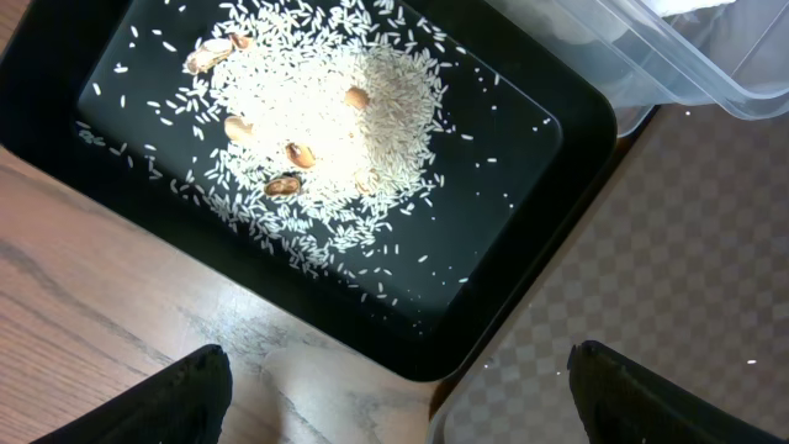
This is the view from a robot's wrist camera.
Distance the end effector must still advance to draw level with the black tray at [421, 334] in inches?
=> 5.2
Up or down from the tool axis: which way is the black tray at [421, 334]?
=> down
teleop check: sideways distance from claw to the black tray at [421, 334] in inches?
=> right 0.6
